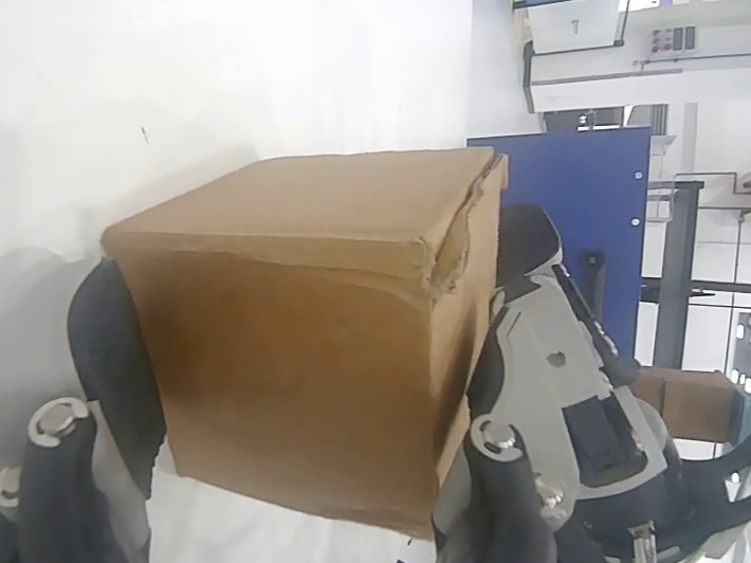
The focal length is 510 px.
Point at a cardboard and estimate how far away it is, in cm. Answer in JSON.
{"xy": [699, 402], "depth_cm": 65.8}
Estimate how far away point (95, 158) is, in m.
0.12
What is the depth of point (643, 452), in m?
0.19
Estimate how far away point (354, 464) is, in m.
0.11
